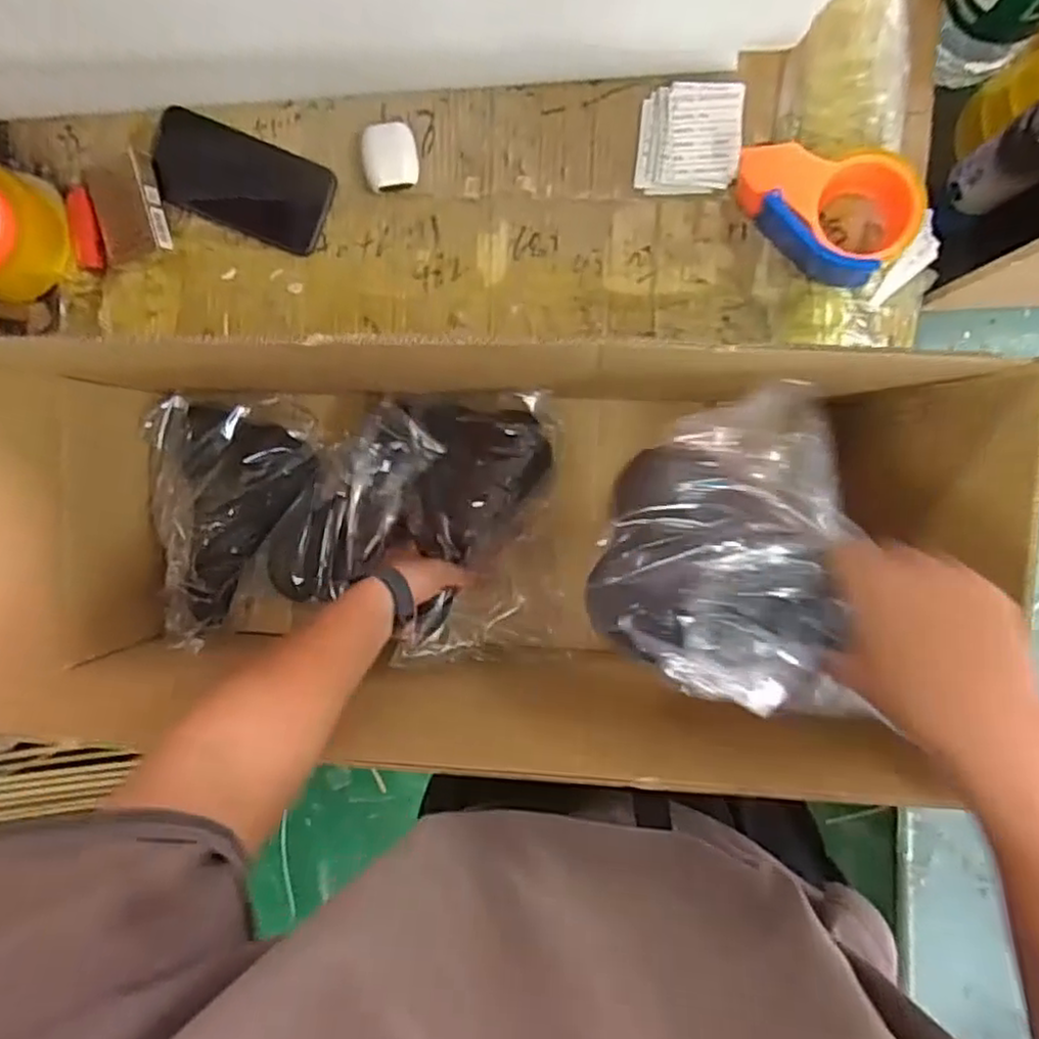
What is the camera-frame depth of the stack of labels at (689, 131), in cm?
61.4
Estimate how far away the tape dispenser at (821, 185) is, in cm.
57.8
